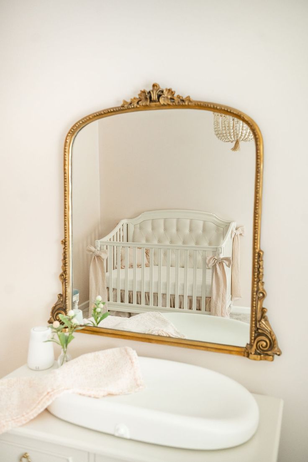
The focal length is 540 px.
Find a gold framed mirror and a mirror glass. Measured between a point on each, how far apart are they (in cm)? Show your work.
Gold framed mirror: pixel (176, 250), depth ≈ 190.2 cm
Mirror glass: pixel (164, 224), depth ≈ 192.1 cm
Difference across the image ≈ 10.1 cm
Depth difference = 192.1 − 190.2 = 1.9 cm
Distance = √(difference across the image² + depth difference²) = √(10.1² + 1.9²) = 10.3 cm
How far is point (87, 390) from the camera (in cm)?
168.5
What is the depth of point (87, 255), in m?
2.026
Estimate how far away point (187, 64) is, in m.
1.878
